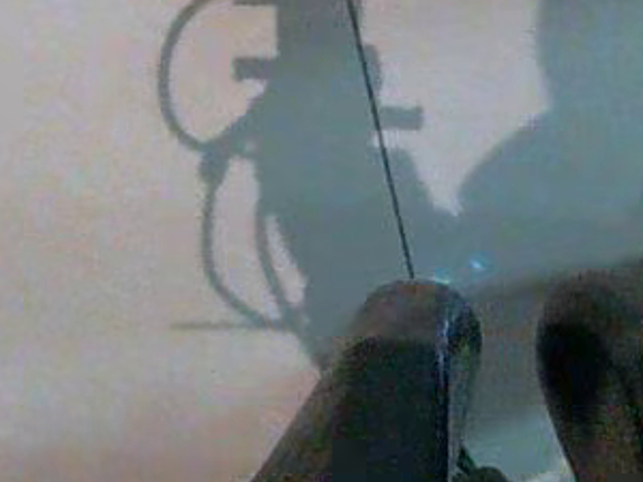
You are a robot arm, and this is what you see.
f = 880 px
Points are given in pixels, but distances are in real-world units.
> So how far is the spot at (333, 112) from the spot at (586, 140)?
18.4 centimetres
> Tell me the distance from the viewpoint to the spot at (616, 56).
60.3 centimetres
> the depth at the spot at (586, 140)?
61.2 centimetres
> How far away does the spot at (333, 112) sit from the point where this was shot?
62.0 centimetres
> how far away is the spot at (275, 358) from the camera in this shot
65.2 centimetres
> Between the spot at (616, 56) and the spot at (63, 474), what's the distance?
50.3 centimetres
> Is the spot at (618, 241) at less than 200 centimetres from the camera?
yes
> Judging from the image, how far is the spot at (275, 358) from the spot at (618, 241)?
26.7 centimetres
